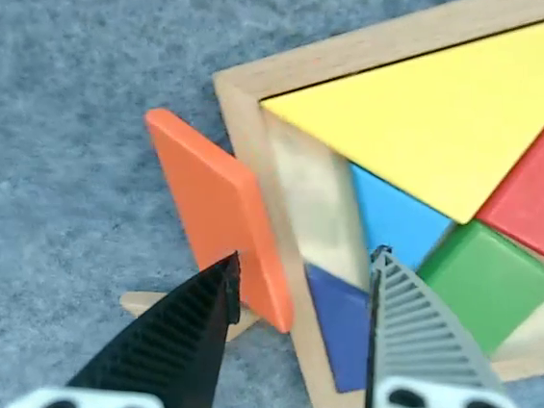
> Estimate how far from the lens the carpet seen at column 59, row 88 is.
0.123 m
> Estimate how far from the lens pixel column 248, row 78 is.
0.114 m
> Estimate how far from the lens pixel column 481, row 242 is.
0.128 m
> Estimate how far from the lens the tray seen at column 357, row 56 is.
0.112 m
